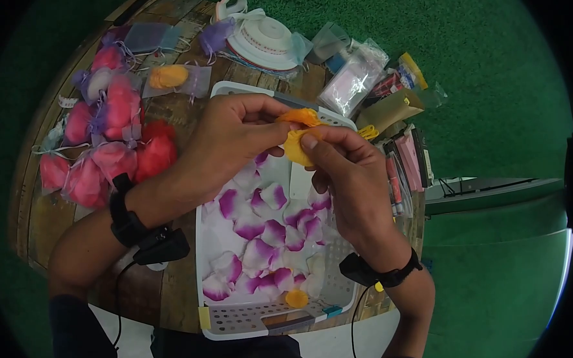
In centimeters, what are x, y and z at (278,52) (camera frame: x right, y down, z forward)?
(-1.5, -28.0, 37.5)

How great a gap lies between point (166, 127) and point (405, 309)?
1.520 feet

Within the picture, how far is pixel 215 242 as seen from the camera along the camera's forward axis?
26.6 cm

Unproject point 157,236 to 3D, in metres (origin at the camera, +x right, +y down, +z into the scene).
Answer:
(-0.137, 0.061, 0.173)

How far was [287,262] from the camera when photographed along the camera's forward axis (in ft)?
1.020

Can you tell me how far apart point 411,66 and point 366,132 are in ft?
1.104

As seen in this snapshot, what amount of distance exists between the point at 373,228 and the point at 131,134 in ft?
0.991

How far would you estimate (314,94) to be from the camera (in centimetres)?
43.5

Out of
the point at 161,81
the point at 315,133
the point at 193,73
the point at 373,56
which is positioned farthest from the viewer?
the point at 373,56

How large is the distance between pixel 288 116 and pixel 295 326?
273mm

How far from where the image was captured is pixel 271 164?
0.337 meters

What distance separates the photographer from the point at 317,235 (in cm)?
35.0

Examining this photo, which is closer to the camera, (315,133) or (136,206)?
(136,206)

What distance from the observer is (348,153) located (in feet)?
0.707

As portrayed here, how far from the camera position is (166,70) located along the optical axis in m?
0.250

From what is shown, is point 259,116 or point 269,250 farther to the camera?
point 269,250

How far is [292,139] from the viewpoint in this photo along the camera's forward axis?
0.625ft

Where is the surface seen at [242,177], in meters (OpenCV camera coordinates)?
(-0.069, -0.002, 0.302)

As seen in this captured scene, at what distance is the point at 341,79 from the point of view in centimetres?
42.3

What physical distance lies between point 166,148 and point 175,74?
0.138m

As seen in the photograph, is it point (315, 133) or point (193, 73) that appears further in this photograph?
point (193, 73)

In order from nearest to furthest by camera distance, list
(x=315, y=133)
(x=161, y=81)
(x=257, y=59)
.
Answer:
(x=315, y=133)
(x=161, y=81)
(x=257, y=59)

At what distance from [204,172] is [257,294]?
9.45 inches
